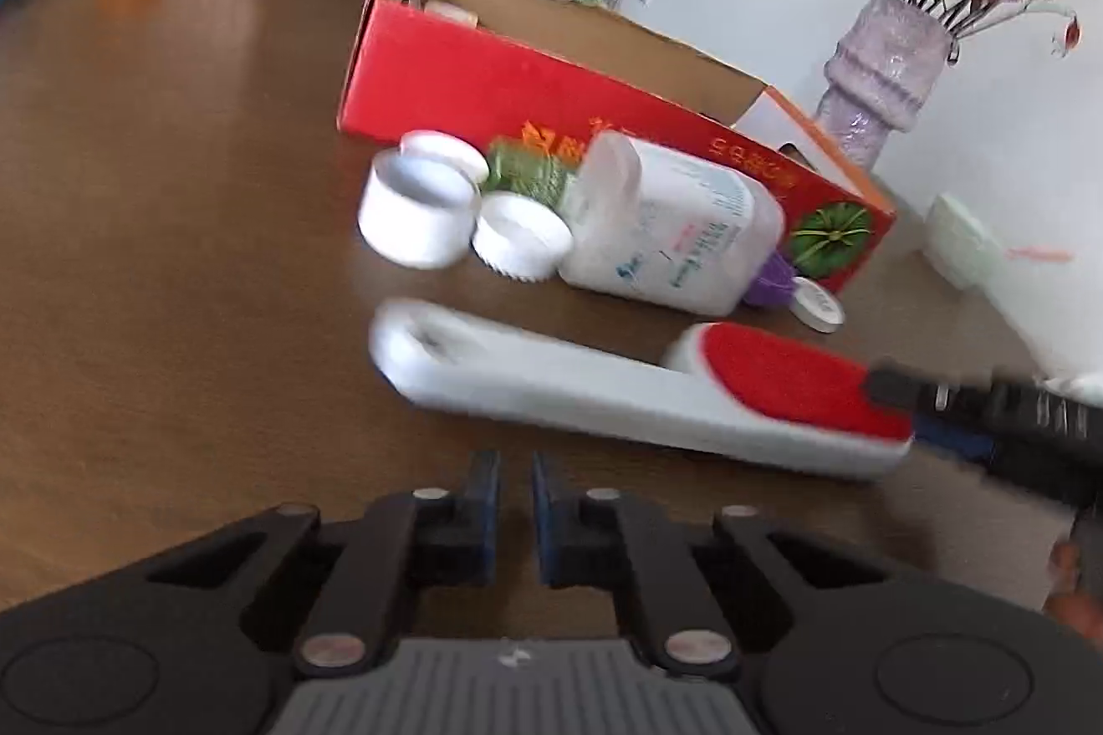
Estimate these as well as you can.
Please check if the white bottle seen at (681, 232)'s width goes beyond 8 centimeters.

nope

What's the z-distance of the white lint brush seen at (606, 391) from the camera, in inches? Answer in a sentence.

Looking through the camera, the white lint brush seen at (606, 391) is about 6.9 inches away.

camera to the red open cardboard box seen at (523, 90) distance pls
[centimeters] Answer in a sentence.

The depth of the red open cardboard box seen at (523, 90) is 27.1 centimeters.

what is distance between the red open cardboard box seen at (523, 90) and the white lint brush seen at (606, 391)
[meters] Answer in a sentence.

A straight line from the red open cardboard box seen at (523, 90) to the white lint brush seen at (606, 391) would be 0.157 meters long.

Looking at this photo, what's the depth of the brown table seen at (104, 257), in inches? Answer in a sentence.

Along the camera's viewing axis, the brown table seen at (104, 257) is 6.7 inches out.

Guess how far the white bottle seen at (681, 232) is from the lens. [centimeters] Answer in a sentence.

The white bottle seen at (681, 232) appears at a camera distance of 23.6 centimeters.

